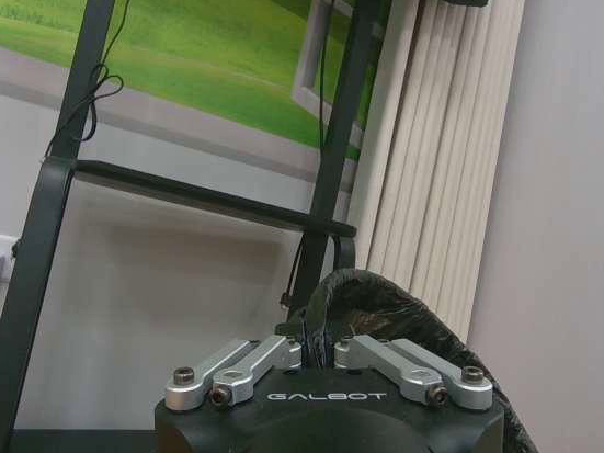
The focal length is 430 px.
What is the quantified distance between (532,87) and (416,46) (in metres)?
0.349

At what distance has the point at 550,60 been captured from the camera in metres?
1.099

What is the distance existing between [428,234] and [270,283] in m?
0.397

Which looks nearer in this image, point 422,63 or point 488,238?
point 422,63

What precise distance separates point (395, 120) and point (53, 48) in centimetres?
73.2

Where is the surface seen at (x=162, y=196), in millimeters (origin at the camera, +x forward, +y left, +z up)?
(751, 244, 51)

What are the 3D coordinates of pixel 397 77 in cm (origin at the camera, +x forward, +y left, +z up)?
(100.4, -21.8, 34.3)

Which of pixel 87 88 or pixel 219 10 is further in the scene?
pixel 219 10

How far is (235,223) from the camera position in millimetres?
995

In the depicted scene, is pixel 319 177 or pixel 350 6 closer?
pixel 319 177

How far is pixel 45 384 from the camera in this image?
33.17 inches

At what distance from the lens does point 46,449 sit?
746 millimetres

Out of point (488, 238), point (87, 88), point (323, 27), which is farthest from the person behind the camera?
point (488, 238)

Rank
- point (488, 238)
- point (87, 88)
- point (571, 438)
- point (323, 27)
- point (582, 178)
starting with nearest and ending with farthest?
point (87, 88)
point (571, 438)
point (582, 178)
point (323, 27)
point (488, 238)

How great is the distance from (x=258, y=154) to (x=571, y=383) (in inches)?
32.80

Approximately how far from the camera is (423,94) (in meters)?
1.026

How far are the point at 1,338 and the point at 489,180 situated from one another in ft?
3.538

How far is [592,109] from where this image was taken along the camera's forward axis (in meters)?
0.984

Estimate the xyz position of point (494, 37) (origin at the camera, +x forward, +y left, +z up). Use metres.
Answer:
(1.111, -0.489, 0.479)

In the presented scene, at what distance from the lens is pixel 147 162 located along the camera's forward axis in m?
0.908

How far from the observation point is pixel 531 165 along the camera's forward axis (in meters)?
1.088

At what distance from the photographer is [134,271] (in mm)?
906

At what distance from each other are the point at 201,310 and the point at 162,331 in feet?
0.306
